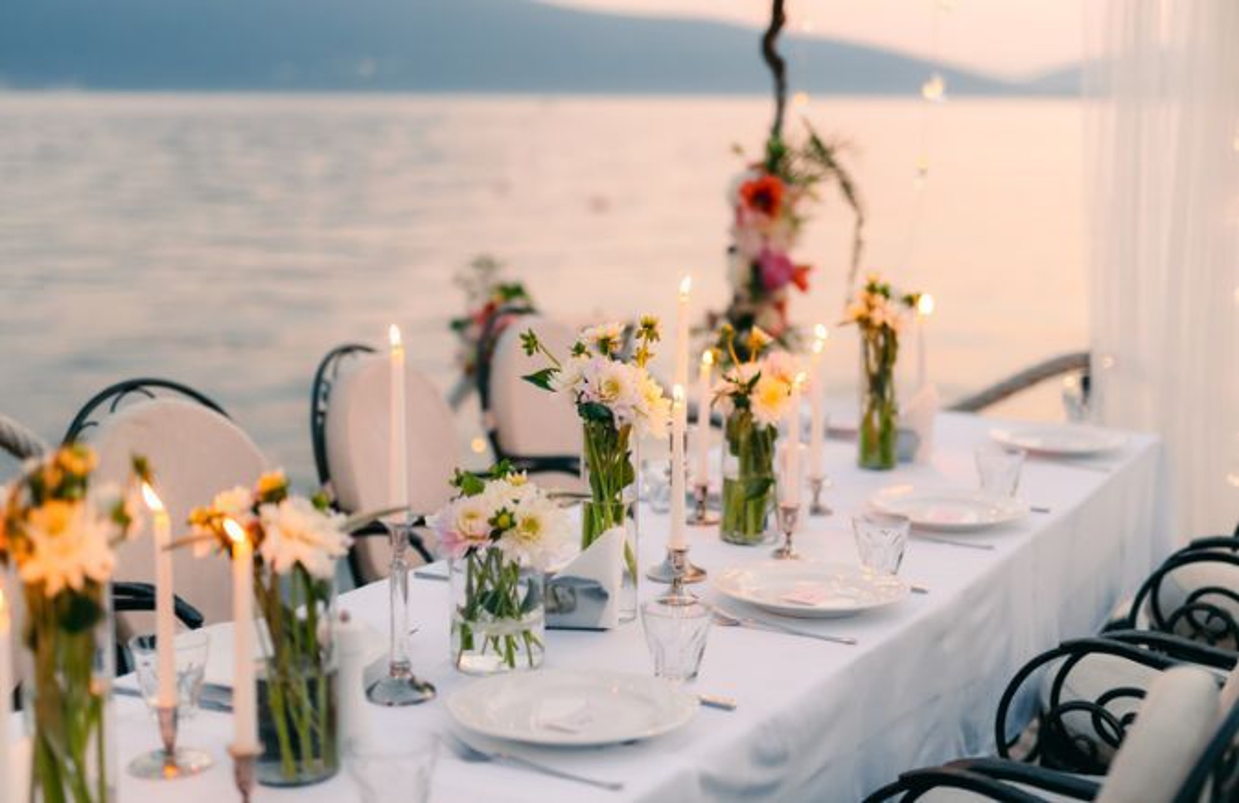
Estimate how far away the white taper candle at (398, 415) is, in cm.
184.5
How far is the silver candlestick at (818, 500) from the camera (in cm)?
289.8
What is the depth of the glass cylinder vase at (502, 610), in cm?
192.6
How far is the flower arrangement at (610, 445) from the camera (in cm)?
214.5
